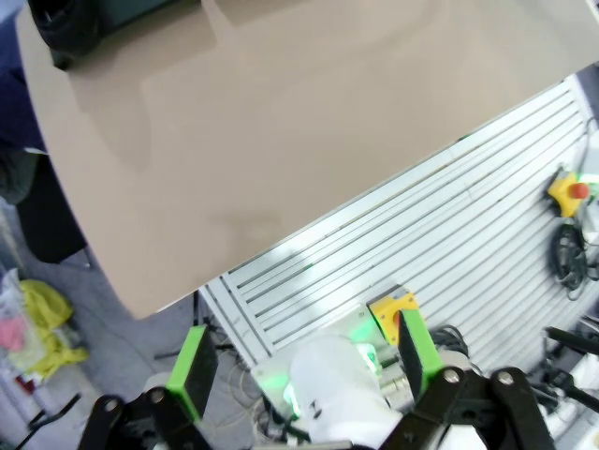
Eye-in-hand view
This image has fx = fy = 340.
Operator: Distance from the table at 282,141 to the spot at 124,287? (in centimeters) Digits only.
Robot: 28.9
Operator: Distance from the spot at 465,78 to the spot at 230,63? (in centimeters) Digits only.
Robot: 35.7
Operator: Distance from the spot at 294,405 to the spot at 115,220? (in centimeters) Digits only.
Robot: 42.5
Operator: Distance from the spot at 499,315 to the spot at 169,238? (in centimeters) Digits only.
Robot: 67.5
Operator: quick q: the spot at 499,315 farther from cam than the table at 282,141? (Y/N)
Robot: Y
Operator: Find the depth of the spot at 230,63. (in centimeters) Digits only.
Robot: 41.1
